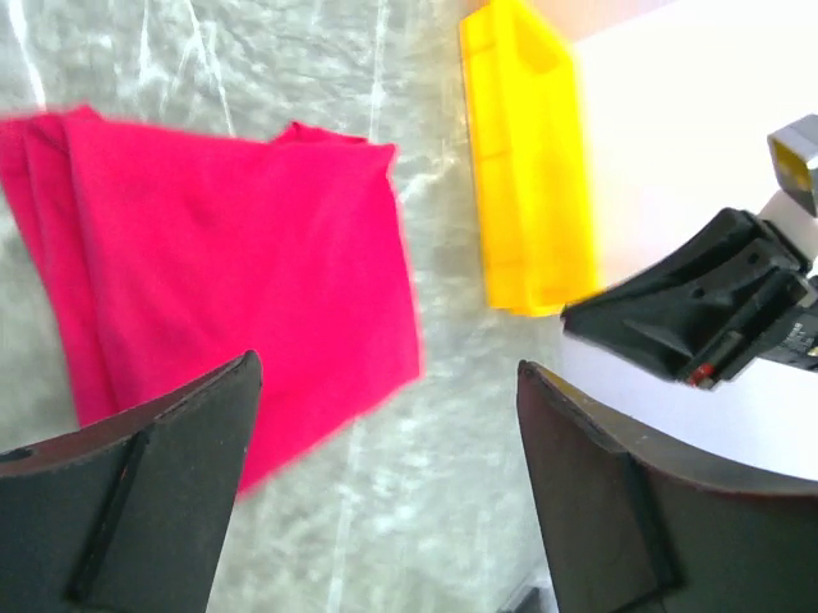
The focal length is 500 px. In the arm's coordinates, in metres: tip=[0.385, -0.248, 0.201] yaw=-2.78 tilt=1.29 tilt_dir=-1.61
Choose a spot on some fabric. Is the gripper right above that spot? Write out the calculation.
Fabric: pixel (188, 252)
Spot straight below the gripper: (125, 383)
Offset right in the picture ≈ 0.025 m
Offset up in the picture ≈ 0.075 m
Picture right, in the arm's axes = (cos(yaw), sin(yaw)) = (cos(-2.78), sin(-2.78)) = (-0.935, -0.354)
Picture up, in the arm's axes = (-sin(yaw), cos(yaw)) = (0.354, -0.935)
Move = offset right × picture right + offset up × picture up = 0.025 × (-0.935, -0.354) + 0.075 × (0.354, -0.935) = (0.003, -0.079) m
Goal = tip + move = (0.385, -0.248) + (0.003, -0.079) = (0.388, -0.327) m
Length of the move = √(0.003² + (-0.079)²) = 0.079 m
Lined up (within 0.02 m)? 0.079 ≥ 0.02, so no
